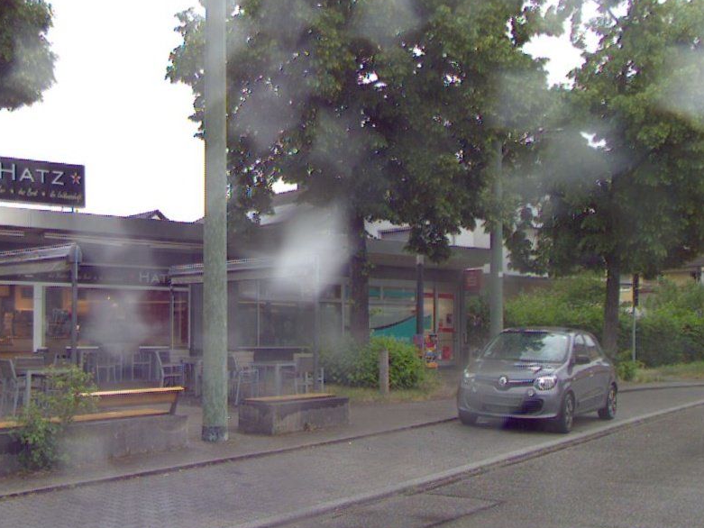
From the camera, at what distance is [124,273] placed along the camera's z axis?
22.6 meters

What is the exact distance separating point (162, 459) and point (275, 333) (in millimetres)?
16893

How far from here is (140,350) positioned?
74.0 feet

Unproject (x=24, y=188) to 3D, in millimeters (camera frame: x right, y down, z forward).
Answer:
(-7479, -1708, 19480)

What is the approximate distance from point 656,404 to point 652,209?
26.7 ft

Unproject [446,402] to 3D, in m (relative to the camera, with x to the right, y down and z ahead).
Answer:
(1.60, 2.37, 16.35)

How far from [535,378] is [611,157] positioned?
12852 mm

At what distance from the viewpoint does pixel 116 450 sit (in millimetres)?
9621

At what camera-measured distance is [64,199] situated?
20286 millimetres

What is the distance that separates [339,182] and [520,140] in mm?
8790

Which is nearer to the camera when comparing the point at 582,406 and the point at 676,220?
the point at 582,406

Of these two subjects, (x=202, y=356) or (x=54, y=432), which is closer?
(x=54, y=432)

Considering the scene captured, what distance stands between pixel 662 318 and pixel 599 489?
3065 cm

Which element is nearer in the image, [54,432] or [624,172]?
[54,432]

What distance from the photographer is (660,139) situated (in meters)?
25.4

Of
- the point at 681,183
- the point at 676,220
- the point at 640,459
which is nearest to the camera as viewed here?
the point at 640,459

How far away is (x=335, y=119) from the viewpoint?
65.8 ft

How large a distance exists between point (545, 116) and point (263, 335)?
939cm

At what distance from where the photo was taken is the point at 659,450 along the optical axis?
38.5 ft

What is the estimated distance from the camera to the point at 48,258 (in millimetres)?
13196

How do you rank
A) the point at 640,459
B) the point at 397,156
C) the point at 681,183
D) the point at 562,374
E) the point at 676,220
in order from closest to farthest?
the point at 640,459, the point at 562,374, the point at 397,156, the point at 681,183, the point at 676,220

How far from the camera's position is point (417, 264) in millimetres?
30258

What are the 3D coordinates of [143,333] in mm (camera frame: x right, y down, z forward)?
(-6059, 1960, 25322)
